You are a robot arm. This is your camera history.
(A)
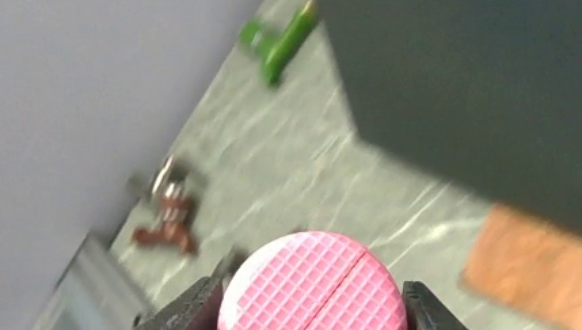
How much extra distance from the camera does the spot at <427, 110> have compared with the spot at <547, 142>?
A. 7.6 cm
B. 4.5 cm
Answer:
A.
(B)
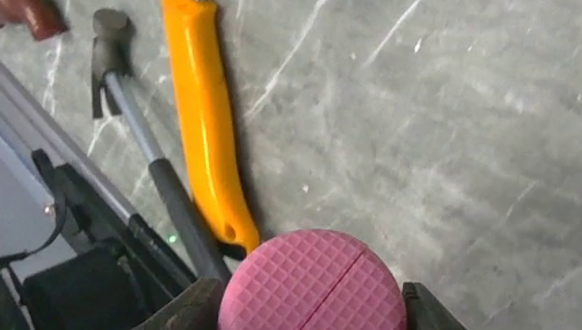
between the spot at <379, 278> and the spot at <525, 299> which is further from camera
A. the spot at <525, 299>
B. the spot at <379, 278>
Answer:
A.
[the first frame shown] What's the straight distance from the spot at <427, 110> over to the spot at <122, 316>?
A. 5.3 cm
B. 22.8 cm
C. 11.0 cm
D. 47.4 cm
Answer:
D.
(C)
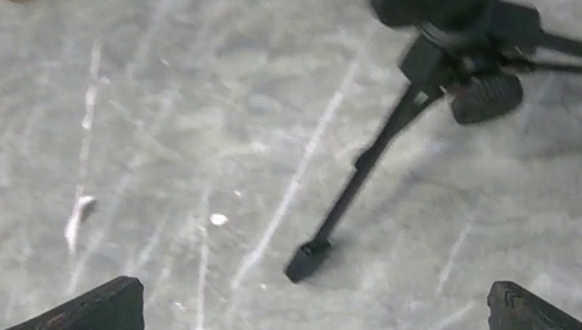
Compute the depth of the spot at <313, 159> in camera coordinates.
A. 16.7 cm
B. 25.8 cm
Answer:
B.
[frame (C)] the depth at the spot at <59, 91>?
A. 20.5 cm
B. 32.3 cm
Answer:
B.
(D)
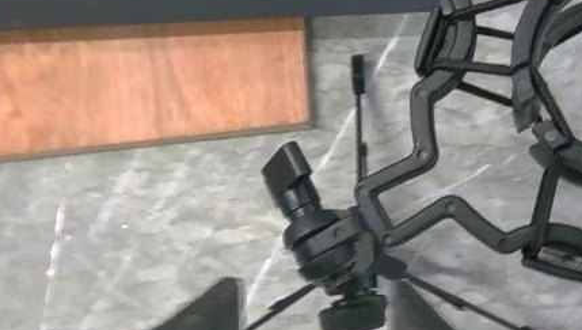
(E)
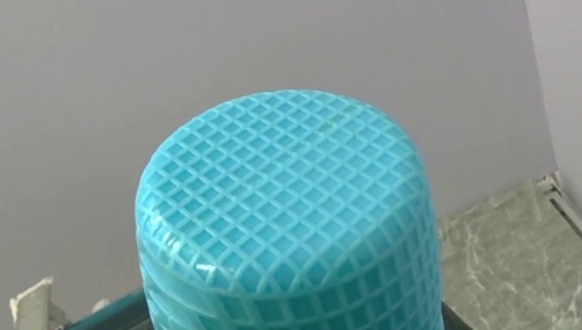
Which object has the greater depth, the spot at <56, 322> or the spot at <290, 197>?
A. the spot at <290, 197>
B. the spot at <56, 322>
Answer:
B.
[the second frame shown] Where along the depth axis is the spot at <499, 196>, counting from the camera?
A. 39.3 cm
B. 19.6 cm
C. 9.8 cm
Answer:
B.
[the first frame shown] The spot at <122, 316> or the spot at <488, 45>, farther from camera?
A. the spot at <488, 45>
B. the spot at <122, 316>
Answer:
B.
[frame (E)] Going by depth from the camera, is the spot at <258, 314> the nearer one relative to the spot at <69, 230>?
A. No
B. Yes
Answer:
B.
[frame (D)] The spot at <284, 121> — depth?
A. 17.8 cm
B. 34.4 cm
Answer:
B.
